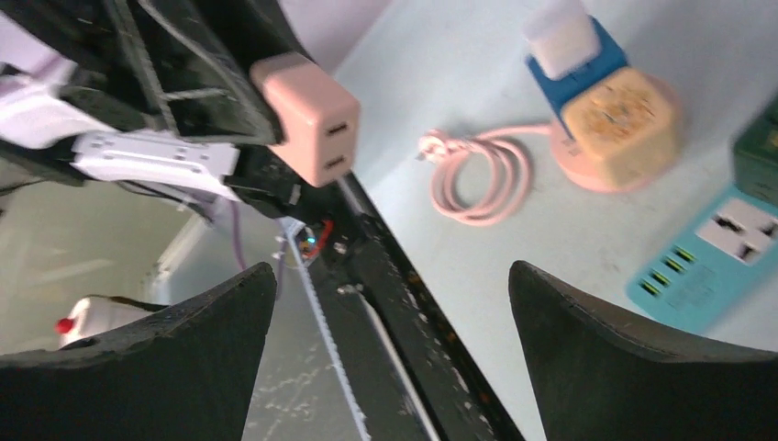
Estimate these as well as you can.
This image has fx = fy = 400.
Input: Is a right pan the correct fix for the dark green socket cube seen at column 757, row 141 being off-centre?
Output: yes
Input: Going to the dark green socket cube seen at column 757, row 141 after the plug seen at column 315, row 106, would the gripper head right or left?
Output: right
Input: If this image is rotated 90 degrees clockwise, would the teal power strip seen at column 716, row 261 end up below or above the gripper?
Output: below
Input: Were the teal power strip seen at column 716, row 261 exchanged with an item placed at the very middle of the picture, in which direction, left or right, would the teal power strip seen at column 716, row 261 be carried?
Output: left
